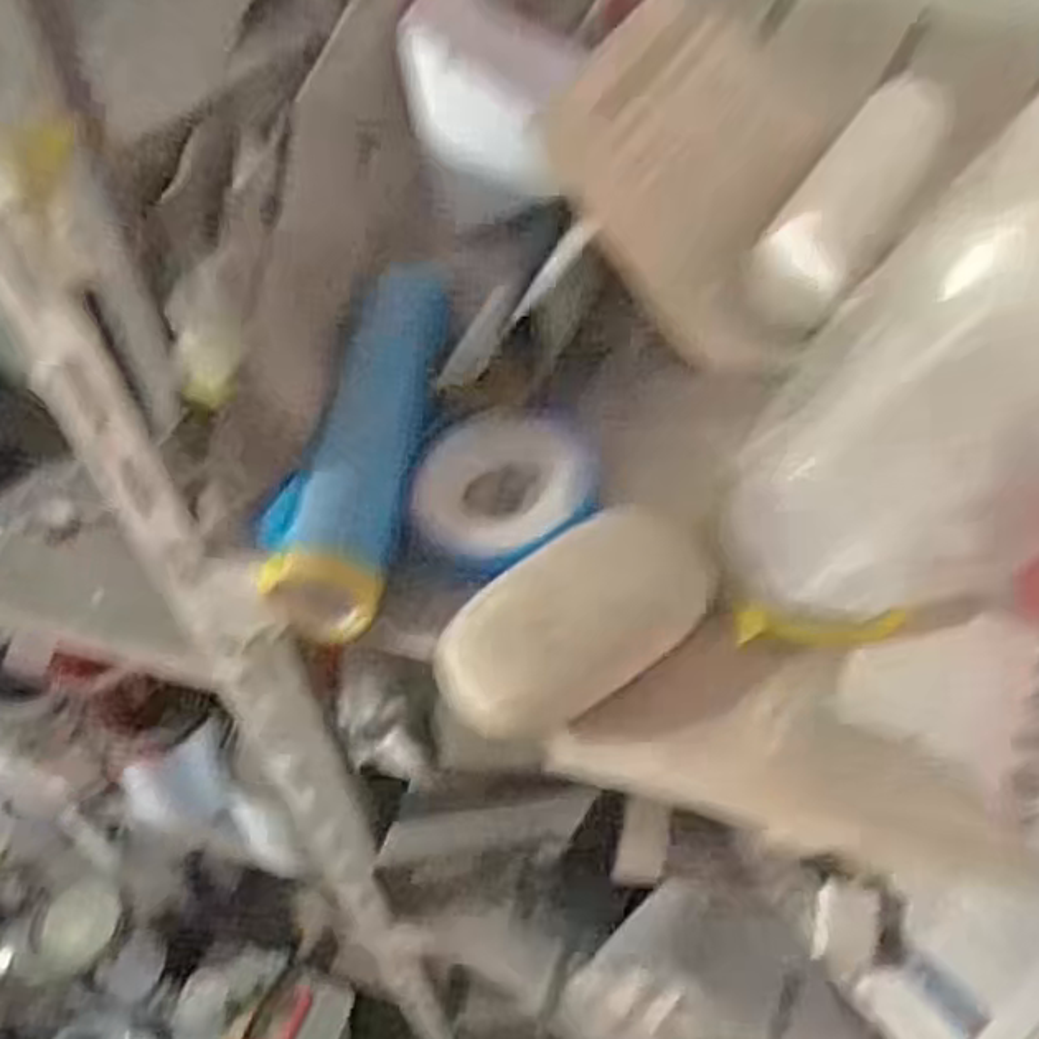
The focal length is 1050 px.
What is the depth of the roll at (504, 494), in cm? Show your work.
Endpoints: (409, 494), (600, 494)
Actual size: about 7.2 cm
Apparent size = 600 - 409 = 191 px
Depth = focal length * actual size / apparent size = 1050 * 7.2 / 191 = 39.6 cm
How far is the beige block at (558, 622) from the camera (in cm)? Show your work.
Endpoints: (447, 706), (698, 539)
Actual size: about 10.3 cm
Apparent size = sqrt((698 - 447)^2 + (706 - 539)^2) = 301 px
Depth = focal length * actual size / apparent size = 1050 * 10.3 / 301 = 35.9 cm
